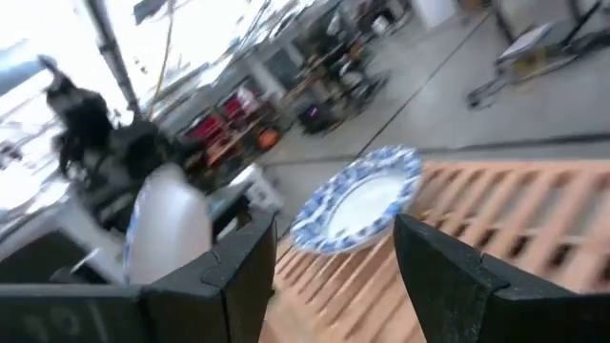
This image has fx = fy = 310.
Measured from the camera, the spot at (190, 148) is 48.0 centimetres away.
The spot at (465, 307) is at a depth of 6.7 centimetres.
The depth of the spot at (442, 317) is 7.6 centimetres.
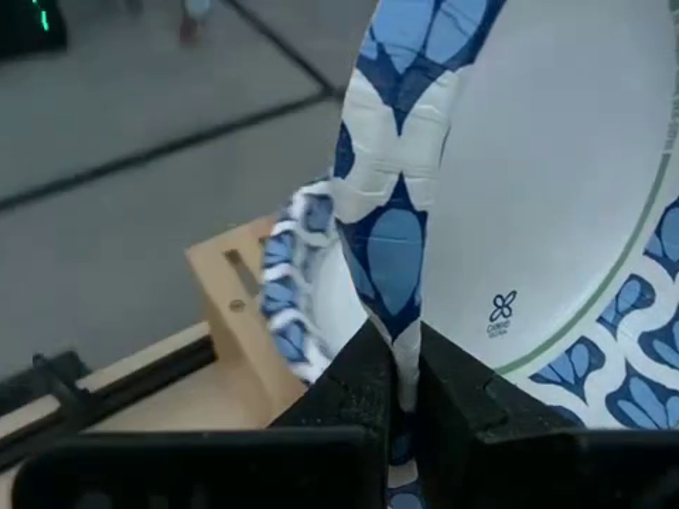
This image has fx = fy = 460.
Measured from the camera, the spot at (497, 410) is 6.2 centimetres away.
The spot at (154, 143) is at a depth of 197.8 centimetres.
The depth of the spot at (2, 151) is 186.9 centimetres.
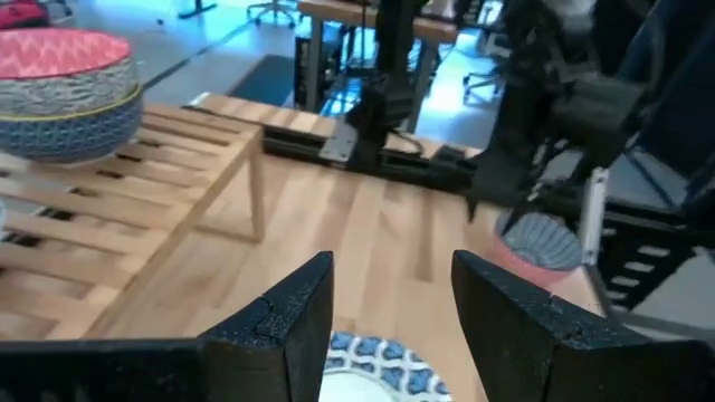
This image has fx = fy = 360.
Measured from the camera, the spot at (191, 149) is 36.4 centimetres away.
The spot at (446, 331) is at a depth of 45.0 centimetres.
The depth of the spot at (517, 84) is 39.1 centimetres.
